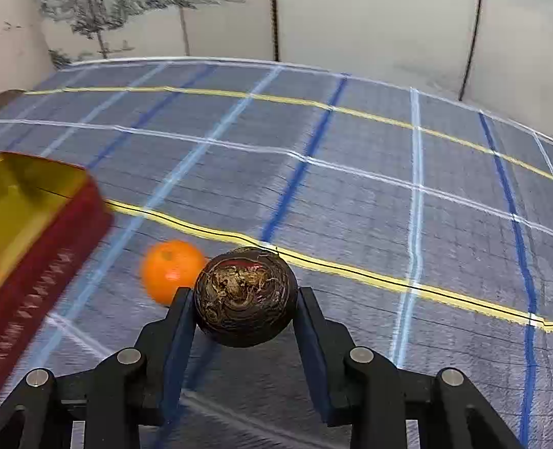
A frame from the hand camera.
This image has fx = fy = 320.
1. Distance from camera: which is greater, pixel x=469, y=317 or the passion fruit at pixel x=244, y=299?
pixel x=469, y=317
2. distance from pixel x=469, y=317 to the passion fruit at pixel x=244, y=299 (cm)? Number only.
16.0
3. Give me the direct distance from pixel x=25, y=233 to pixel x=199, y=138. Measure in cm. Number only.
20.0
